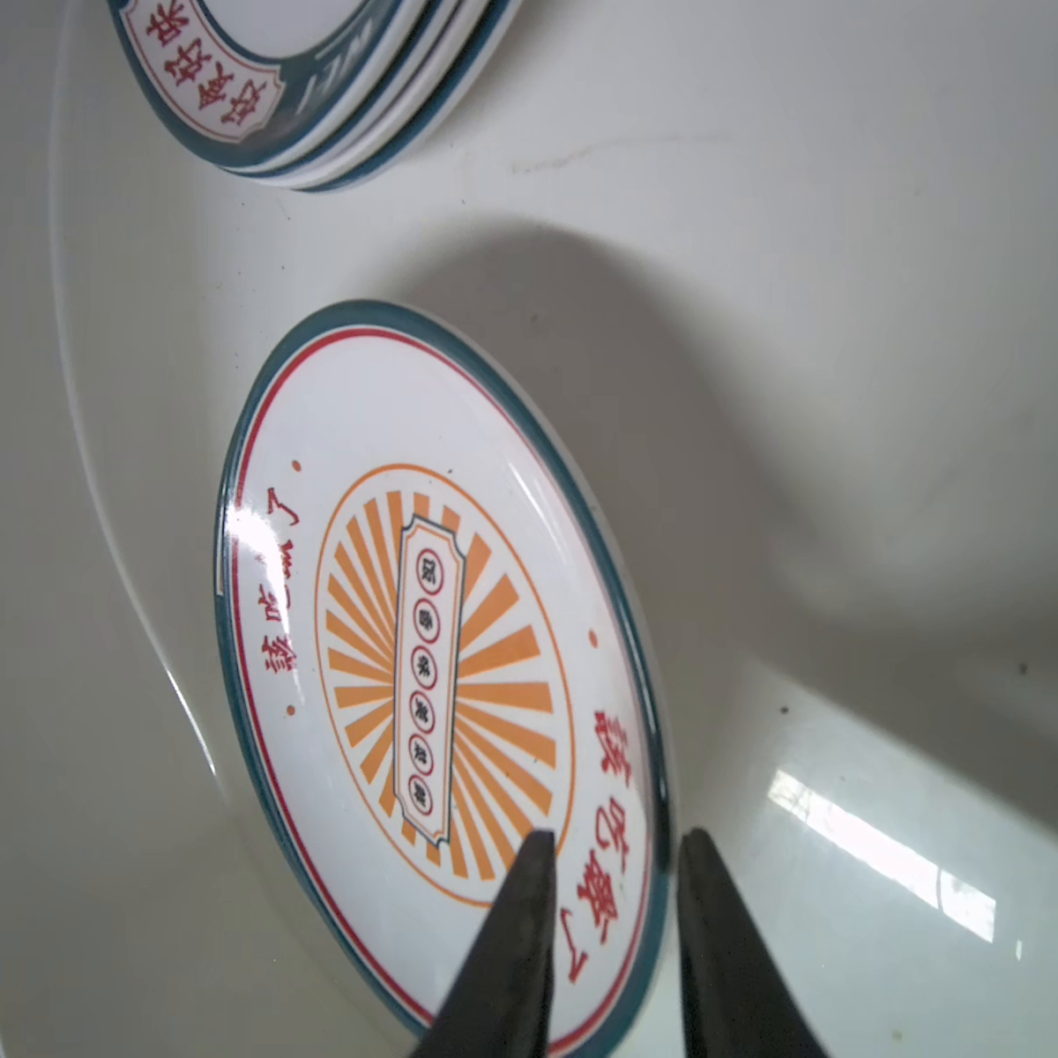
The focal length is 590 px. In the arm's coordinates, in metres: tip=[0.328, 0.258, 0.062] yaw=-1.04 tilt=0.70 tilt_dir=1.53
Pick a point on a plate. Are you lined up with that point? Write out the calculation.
Plate: at (439, 685)
Where the gripper would land if it went straight down: (666, 803)
Error right in the image ≈ -0.074 m
Error up in the image ≈ 0.003 m
Image right, in the arm's axes = (cos(yaw), sin(yaw)) = (cos(-1.04), sin(-1.04)) = (0.506, -0.862)
Image up, in the arm's axes = (-sin(yaw), cos(yaw)) = (0.862, 0.506)
Move = error right × image right + error up × image up = -0.074 × (0.506, -0.862) + 0.003 × (0.862, 0.506) = (-0.035, 0.065) m
New position = tip + move = (0.328, 0.258) + (-0.035, 0.065) = (0.293, 0.323) m
Length of the move = √((-0.035)² + 0.065²) = 0.074 m
Lined up (within 0.02 m)? 0.074 ≥ 0.02, so no
